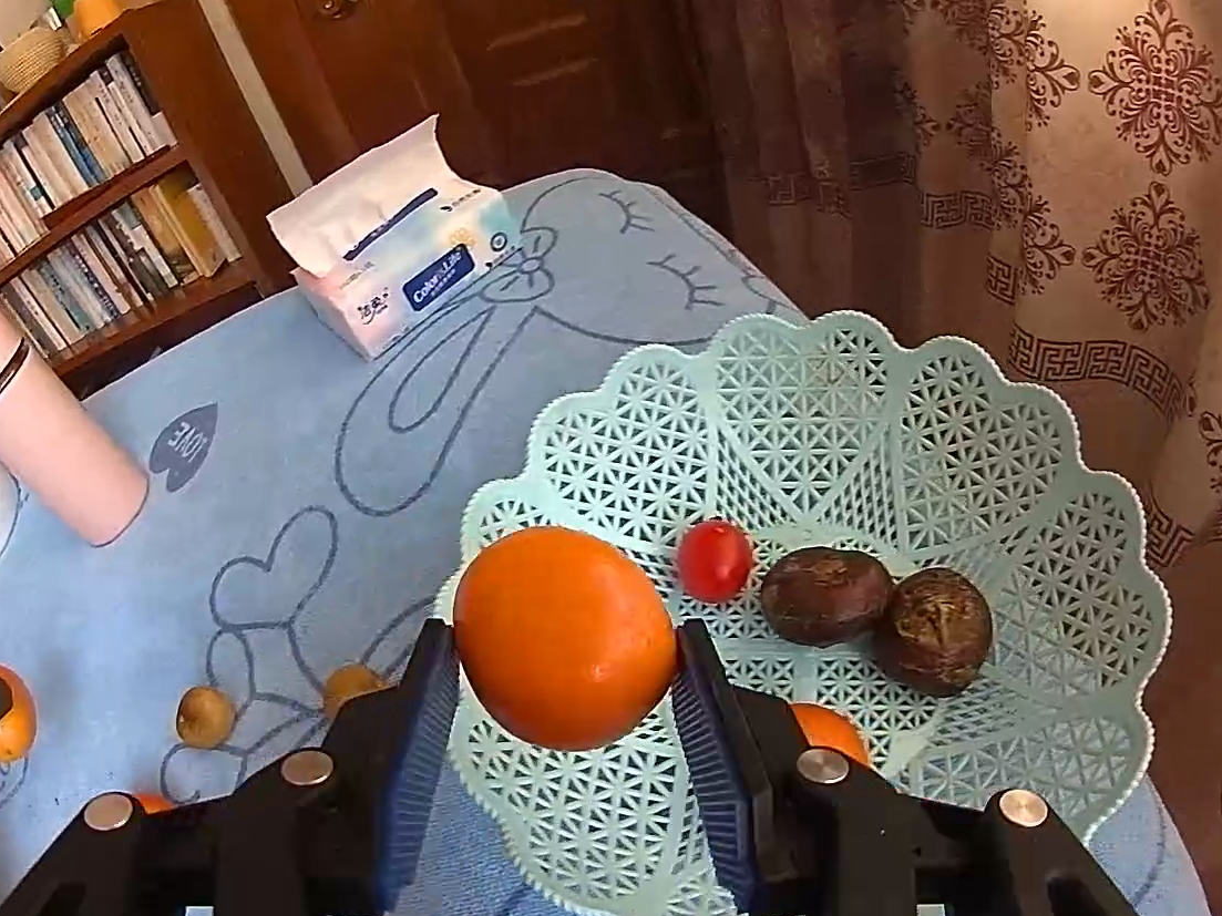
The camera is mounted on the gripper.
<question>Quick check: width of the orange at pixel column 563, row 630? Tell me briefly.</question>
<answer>Roughly 35 mm.</answer>
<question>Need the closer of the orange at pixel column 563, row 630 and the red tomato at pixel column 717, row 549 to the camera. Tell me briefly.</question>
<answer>Going with the orange.</answer>
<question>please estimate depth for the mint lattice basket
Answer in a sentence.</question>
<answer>I'd estimate 247 mm.</answer>
